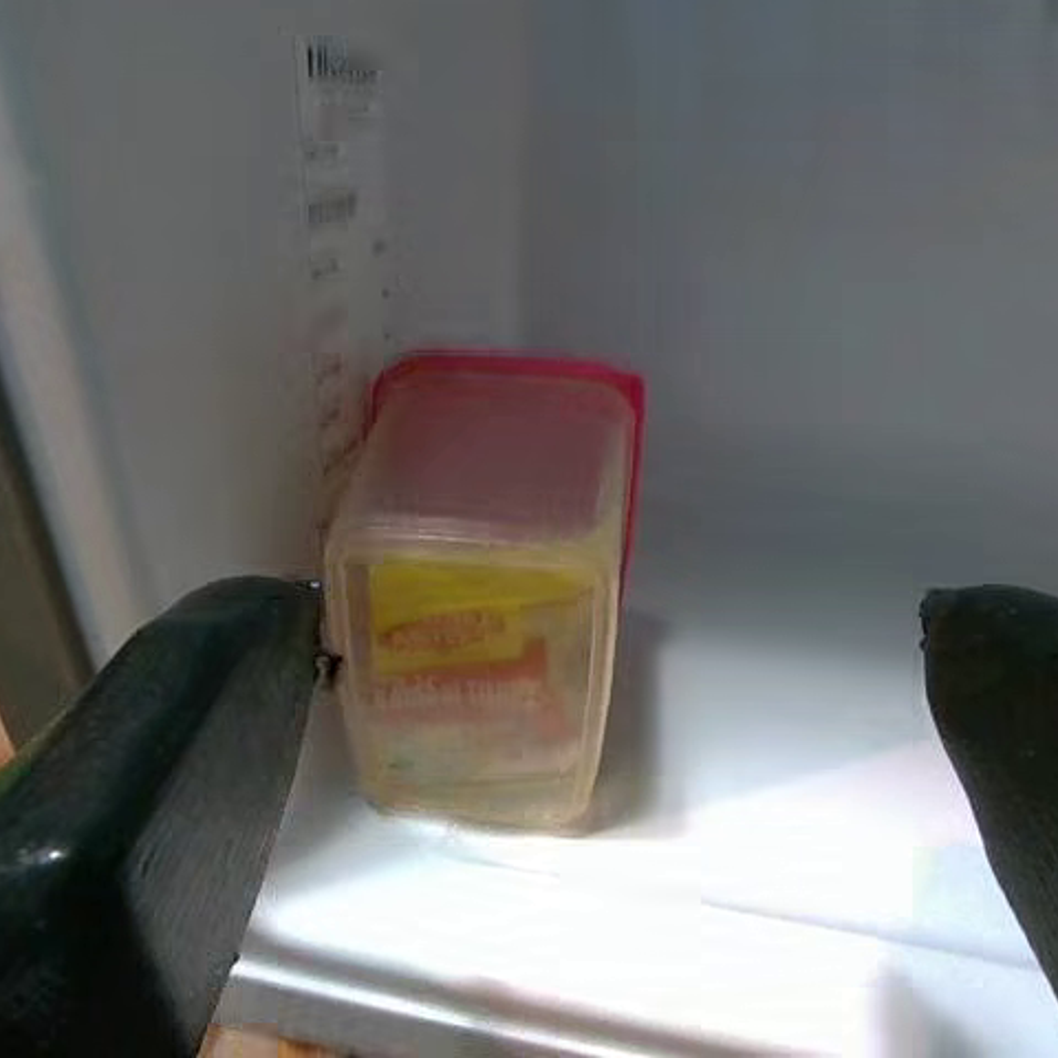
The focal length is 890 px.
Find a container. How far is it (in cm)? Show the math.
Position in the image: (479, 538)
Opposite edges: (326, 567), (617, 603)
Apparent size = sqrt((617 - 326)^2 + (603 - 567)^2) = 293 px
Actual size: about 5.8 cm
Distance = focal length * actual size / apparent size = 890 * 5.8 / 293 = 17.6 cm
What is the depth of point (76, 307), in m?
0.132
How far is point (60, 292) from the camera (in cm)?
12.9
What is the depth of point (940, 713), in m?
0.095
